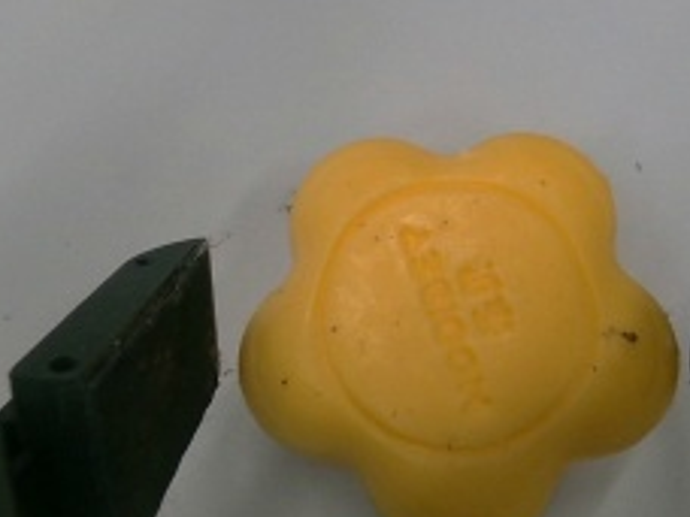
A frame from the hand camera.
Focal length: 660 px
(1) Work out whether the yellow flower-shaped soap @ (458, 343) or the spot at (201, 234) is the more distant one.
Solution: The spot at (201, 234).
(2) How far off is the spot at (500, 355) from whoever took this picture?
Solution: 3.5in.
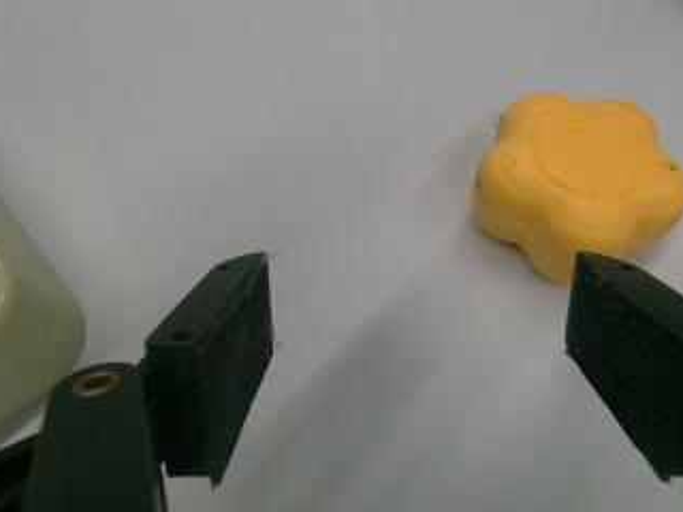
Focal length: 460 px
(3) Work out whether the spot at (468, 417) or the spot at (370, 146) is the more distant one.
Solution: The spot at (370, 146).
(4) How far off is the yellow flower-shaped soap @ (583, 180) from whoever took this picture?
Solution: 5.2in.
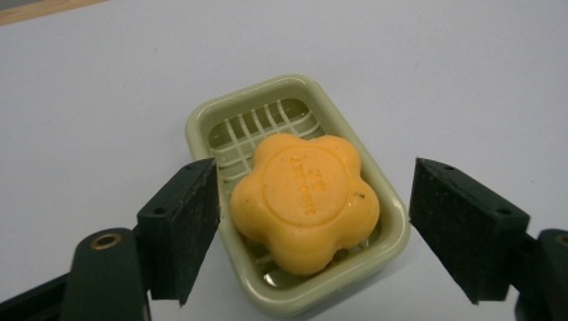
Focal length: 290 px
(5) Work out whether the orange flower-shaped soap @ (306, 201) or the pale green soap dish @ (221, 114) is the more distant one.
Solution: The pale green soap dish.
(6) How far off is the spot at (252, 269) from whoever took this picture?
Solution: 5.0in.
